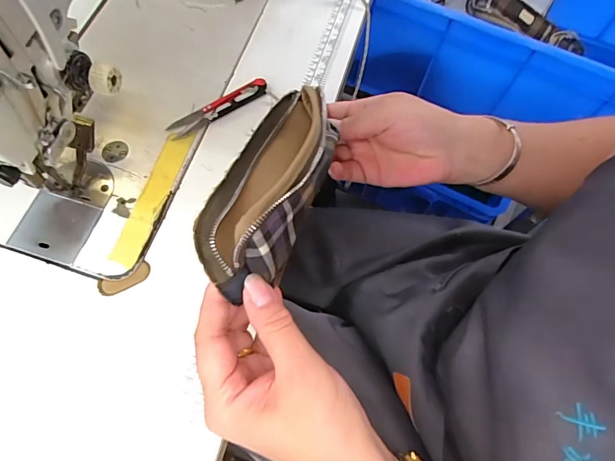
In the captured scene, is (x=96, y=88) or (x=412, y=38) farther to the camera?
(x=412, y=38)

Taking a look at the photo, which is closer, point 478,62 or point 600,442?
point 600,442

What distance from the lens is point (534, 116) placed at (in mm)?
618

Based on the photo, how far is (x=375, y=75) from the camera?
69.3cm

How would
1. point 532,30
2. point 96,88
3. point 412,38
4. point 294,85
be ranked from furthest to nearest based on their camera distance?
point 532,30
point 412,38
point 294,85
point 96,88

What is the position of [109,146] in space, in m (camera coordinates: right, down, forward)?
(-0.188, -0.080, 0.370)

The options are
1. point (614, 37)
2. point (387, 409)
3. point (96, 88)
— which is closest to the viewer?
point (96, 88)

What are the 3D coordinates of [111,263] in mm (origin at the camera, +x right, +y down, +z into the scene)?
(-164, 28, 324)

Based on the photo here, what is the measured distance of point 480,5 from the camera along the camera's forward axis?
2.198 feet

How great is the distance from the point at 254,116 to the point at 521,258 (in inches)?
10.26

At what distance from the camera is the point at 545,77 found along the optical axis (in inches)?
22.19

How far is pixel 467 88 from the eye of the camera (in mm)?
631

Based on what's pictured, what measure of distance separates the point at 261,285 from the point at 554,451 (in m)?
0.17

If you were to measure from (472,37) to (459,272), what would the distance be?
34.0 cm

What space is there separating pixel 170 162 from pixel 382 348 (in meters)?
0.26

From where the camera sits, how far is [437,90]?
0.65 m

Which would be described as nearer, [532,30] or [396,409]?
[396,409]

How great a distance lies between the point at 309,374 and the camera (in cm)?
20.6

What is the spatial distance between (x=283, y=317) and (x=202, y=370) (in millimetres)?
52

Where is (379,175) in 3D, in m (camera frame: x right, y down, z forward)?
(0.062, -0.048, 0.361)

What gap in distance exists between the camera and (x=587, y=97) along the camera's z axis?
0.56 meters

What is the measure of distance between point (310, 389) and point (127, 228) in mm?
221

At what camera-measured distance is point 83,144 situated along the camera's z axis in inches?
13.06
